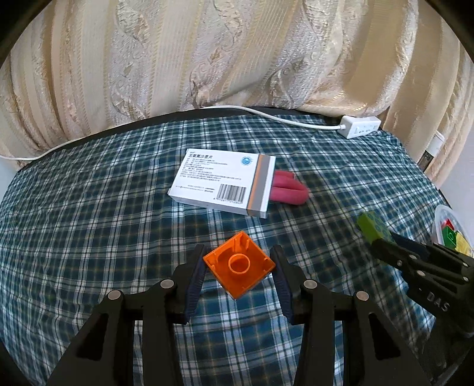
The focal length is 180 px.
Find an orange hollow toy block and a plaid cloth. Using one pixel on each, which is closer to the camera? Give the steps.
Orange hollow toy block: pixel (239, 264), depth ≈ 10.4 cm
Plaid cloth: pixel (91, 221), depth ≈ 16.9 cm
Compare the depths: 10.4 < 16.9
Closer: orange hollow toy block
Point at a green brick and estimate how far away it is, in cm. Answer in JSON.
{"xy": [371, 224], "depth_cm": 14.3}
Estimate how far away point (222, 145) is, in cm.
26.7
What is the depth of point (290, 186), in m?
0.20
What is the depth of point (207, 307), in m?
0.13
